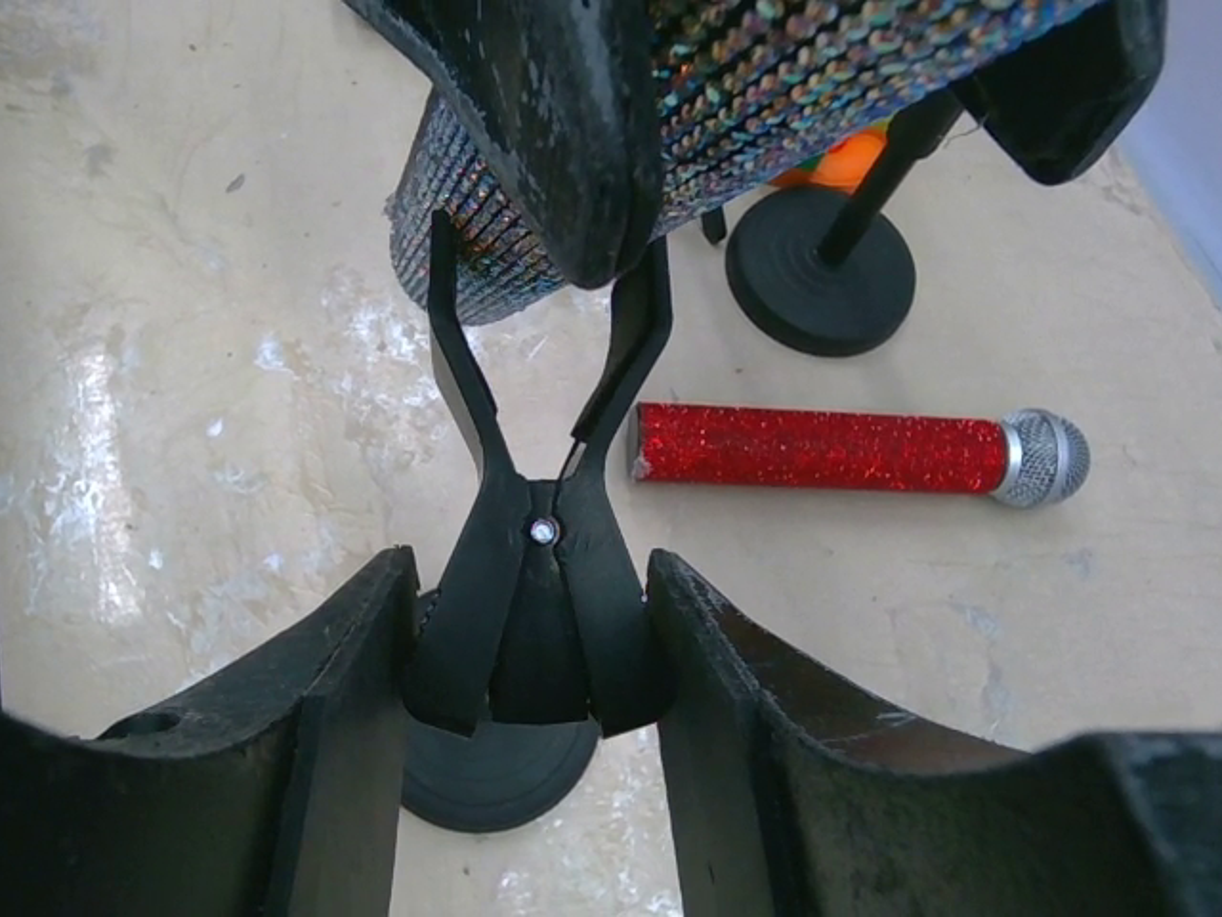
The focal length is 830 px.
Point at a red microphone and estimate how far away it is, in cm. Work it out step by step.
Pixel: (1012, 459)
Edge pixels: (634, 452), (1088, 459)
Apparent span = sqrt((1088 - 634)^2 + (459 - 452)^2) = 454 px
Real span: about 22.3 cm
Distance from the camera = focal length * real span / apparent span = 830 * 22.3 / 454 = 40.8 cm
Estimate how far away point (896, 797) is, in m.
0.05
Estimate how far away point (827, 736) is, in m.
0.07
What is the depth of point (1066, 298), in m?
0.50
